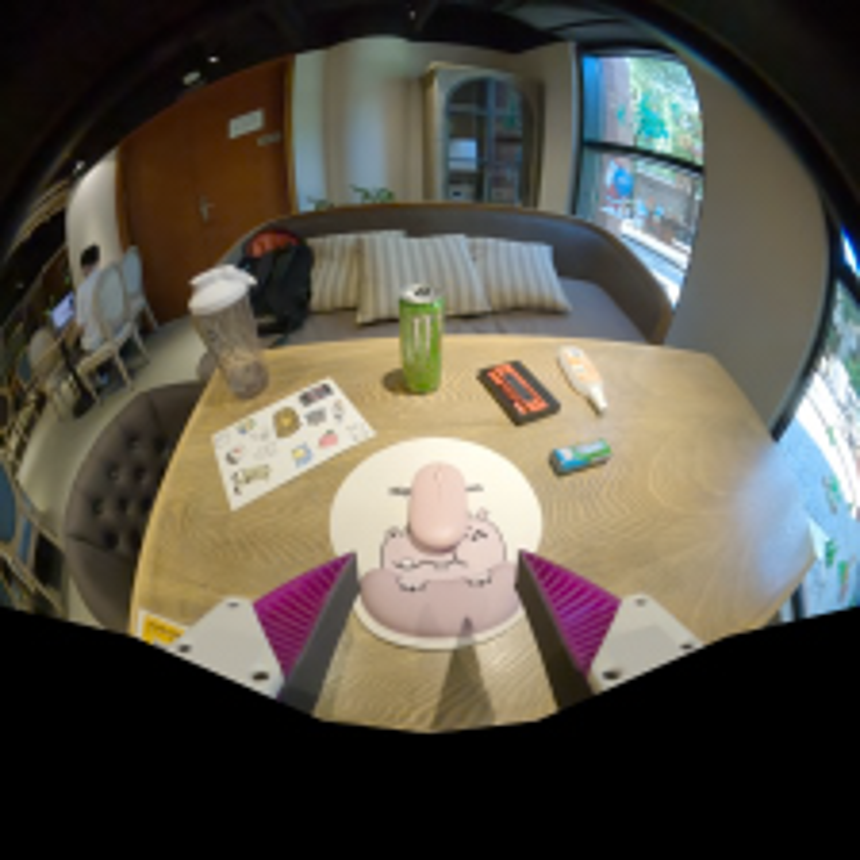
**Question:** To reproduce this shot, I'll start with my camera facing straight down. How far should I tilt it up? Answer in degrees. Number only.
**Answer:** 42

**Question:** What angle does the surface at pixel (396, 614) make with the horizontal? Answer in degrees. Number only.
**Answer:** 17

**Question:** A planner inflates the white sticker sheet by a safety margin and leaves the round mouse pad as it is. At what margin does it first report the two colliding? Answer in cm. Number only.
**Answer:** 3.6

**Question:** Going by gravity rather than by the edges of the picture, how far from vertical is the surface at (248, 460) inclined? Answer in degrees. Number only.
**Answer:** 89

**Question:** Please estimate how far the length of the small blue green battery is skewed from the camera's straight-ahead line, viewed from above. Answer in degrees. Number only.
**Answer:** 76

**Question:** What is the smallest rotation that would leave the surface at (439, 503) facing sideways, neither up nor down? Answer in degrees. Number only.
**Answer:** 86

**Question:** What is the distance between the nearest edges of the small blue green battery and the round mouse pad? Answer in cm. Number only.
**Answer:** 3.6

